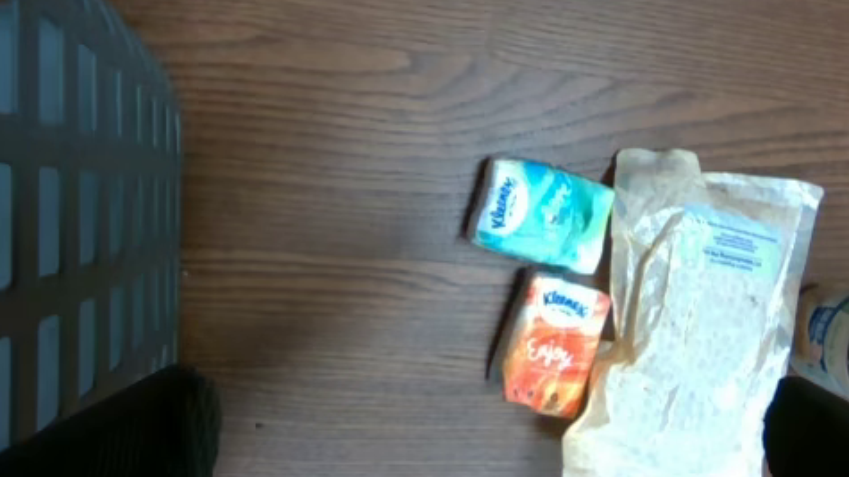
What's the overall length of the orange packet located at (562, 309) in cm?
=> 7
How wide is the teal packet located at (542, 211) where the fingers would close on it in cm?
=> 5
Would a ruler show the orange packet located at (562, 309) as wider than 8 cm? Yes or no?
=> No
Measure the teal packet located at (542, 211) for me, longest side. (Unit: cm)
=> 8
